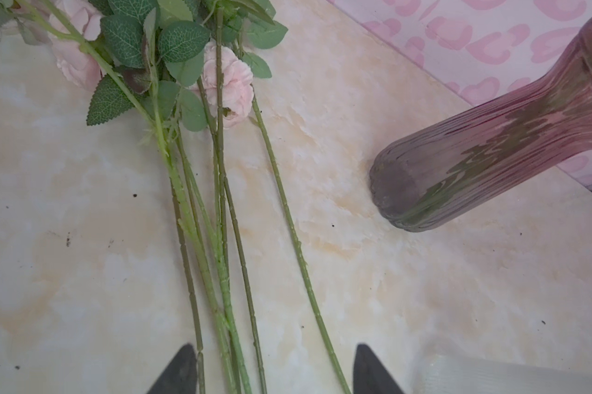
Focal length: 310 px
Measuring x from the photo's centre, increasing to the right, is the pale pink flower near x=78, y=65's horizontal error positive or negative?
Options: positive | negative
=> negative
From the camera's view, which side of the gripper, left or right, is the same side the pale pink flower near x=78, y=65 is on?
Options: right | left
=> left
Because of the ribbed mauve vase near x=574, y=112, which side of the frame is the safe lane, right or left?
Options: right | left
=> left
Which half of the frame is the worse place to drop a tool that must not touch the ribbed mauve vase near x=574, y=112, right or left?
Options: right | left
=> right
